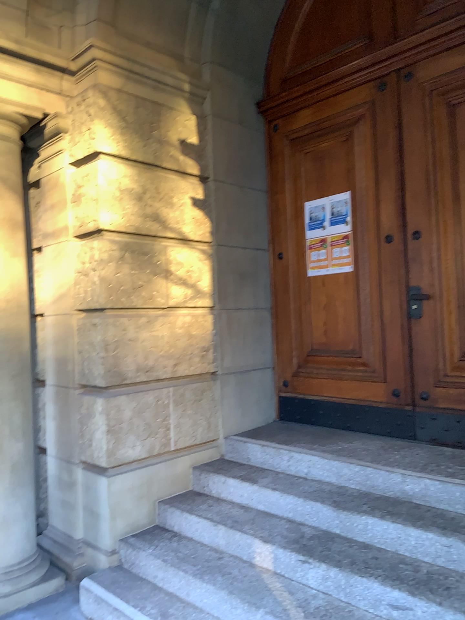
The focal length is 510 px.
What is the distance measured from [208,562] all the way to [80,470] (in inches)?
44.6

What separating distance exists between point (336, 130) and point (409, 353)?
178 centimetres

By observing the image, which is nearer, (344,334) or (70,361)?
(70,361)

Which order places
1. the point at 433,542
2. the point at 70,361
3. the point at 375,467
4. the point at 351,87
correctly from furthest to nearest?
1. the point at 351,87
2. the point at 70,361
3. the point at 375,467
4. the point at 433,542

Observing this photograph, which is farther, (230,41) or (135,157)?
(230,41)

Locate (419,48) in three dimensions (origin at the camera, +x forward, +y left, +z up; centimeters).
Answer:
(345, -126, 171)

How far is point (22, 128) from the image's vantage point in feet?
11.0

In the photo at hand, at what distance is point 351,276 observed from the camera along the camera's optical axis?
12.7ft

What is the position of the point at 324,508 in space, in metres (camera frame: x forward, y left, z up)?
(2.93, -0.53, -1.17)

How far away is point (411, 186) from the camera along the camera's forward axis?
3.52 metres

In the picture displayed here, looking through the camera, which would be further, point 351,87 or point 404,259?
point 351,87

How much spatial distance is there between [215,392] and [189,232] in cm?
124

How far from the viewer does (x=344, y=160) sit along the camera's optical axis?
3.92m

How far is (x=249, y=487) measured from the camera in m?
3.35

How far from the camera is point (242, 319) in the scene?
4.20 meters

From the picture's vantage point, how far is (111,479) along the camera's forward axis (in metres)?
3.29

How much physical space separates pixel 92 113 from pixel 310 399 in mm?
2681

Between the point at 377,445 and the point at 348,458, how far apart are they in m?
0.29

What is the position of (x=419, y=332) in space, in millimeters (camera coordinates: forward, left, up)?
(3516, -1283, -195)

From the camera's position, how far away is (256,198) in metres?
4.39

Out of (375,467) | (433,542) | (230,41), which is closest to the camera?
(433,542)

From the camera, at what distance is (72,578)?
3377mm

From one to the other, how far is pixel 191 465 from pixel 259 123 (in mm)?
2878
